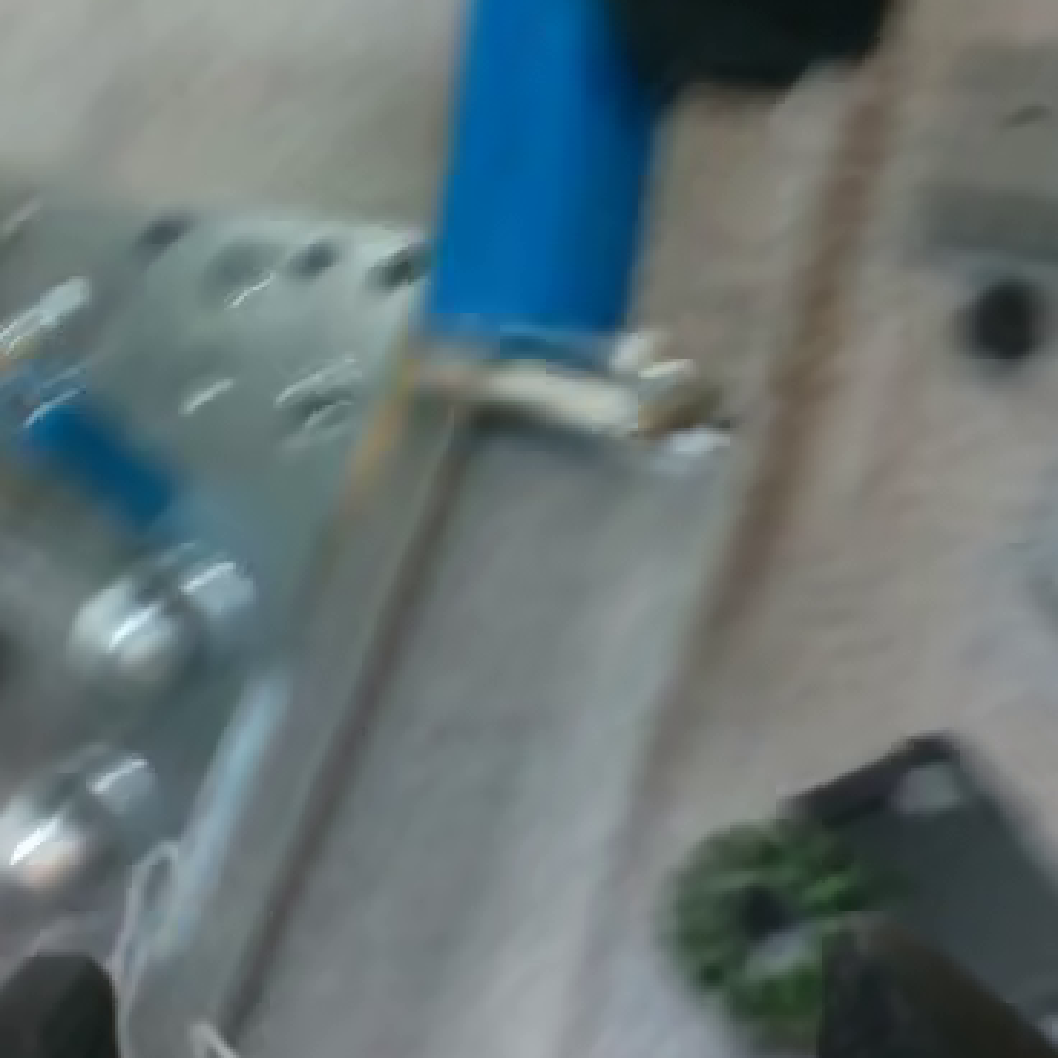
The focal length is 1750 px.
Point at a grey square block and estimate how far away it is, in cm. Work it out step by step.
Position in the image: (1036, 116)
Opposite edges: (1009, 250), (1046, 47)
Size in pixels = √((1046 − 1009)² + (250 − 47)²) = 206 px
Actual size ≈ 4.5 cm
Distance from the camera = focal length × actual size ÷ size in pixels = 1750 × 4.5 ÷ 206 = 38.2 cm
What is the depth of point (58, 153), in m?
0.53
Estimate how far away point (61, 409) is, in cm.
35.8
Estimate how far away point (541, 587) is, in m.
0.41
